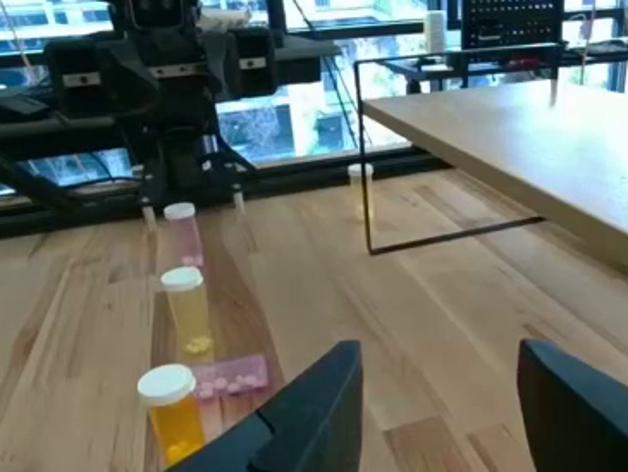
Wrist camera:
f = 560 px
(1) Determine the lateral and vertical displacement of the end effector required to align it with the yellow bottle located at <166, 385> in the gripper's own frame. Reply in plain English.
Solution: In the wrist camera view, aligning the jaws with the yellow bottle located at <166, 385> takes a move of 124 millimetres to the left and 95 millimetres down.
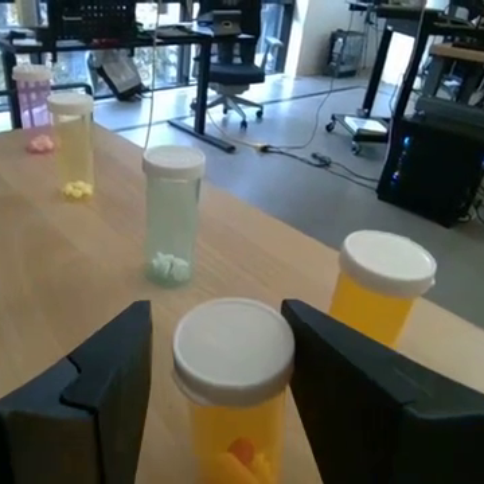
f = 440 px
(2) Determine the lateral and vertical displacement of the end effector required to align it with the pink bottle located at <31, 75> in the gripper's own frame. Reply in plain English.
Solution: In the wrist camera view, aligning the jaws with the pink bottle located at <31, 75> takes a move of 116 millimetres to the left and 58 millimetres up.
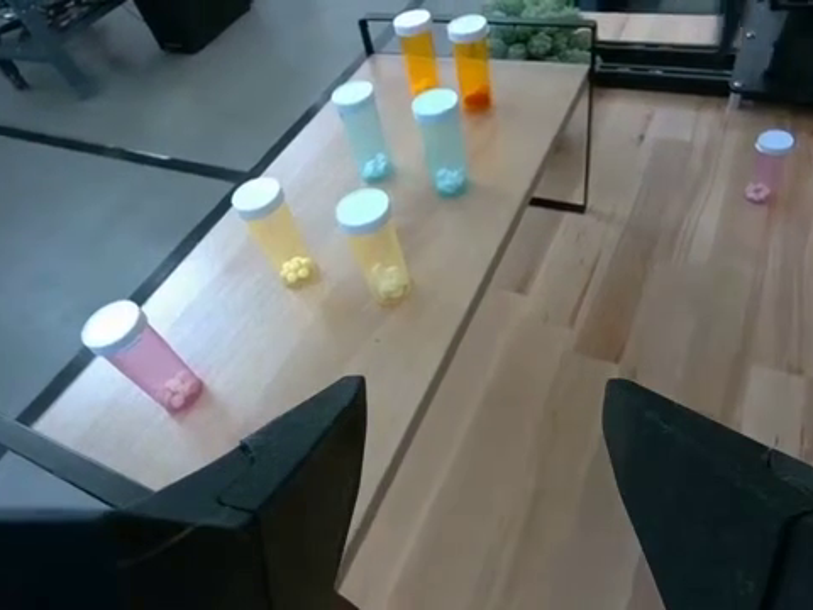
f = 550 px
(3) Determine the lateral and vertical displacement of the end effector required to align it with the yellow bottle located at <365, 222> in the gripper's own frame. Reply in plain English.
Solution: In the wrist camera view, aligning the jaws with the yellow bottle located at <365, 222> takes a move of 48 millimetres to the left and 6 millimetres up.
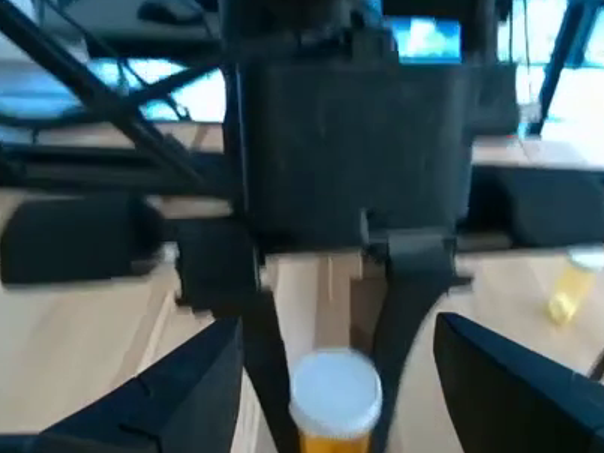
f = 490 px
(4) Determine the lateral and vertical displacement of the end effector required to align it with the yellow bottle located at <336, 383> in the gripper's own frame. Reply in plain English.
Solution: In the wrist camera view, aligning the jaws with the yellow bottle located at <336, 383> takes a move of 0 millimetres to the left and 27 millimetres down.
